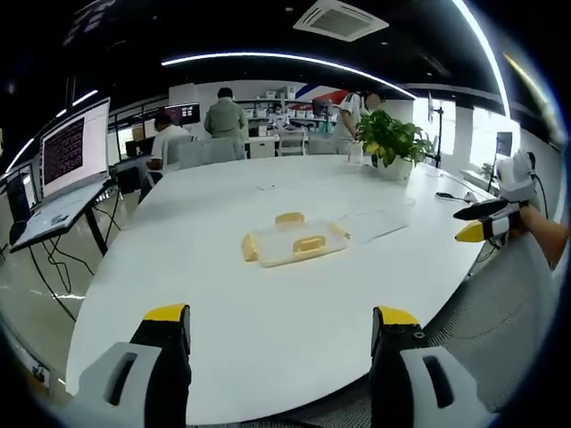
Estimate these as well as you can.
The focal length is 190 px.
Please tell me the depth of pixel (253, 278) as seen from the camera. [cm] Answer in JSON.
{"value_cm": 27.7}
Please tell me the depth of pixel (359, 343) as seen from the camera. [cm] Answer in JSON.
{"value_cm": 17.3}
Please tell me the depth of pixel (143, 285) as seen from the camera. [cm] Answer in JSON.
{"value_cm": 24.1}
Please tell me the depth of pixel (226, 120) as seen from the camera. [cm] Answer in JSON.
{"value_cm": 219.2}
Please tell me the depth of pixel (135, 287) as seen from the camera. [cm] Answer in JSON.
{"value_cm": 23.4}
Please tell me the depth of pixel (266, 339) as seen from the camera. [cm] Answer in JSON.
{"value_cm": 18.7}
